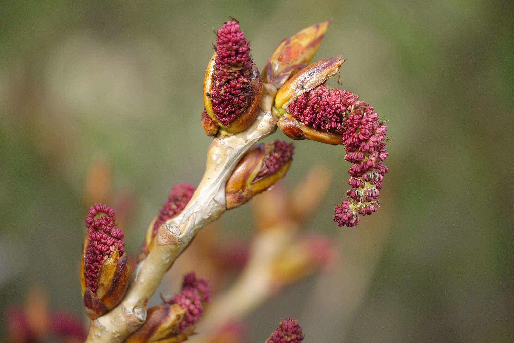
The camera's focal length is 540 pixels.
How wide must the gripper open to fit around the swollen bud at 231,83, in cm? Somewhere near 1.5 centimetres.
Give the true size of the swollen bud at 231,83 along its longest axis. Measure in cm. That's around 2.9 centimetres.
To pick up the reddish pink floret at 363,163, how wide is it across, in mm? Maybe 10 millimetres.
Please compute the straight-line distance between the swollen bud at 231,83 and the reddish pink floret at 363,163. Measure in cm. Looks like 3.8 centimetres.
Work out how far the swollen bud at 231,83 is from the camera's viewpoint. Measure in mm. 134 millimetres.
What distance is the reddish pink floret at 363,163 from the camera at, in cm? Looks like 12.9 centimetres.
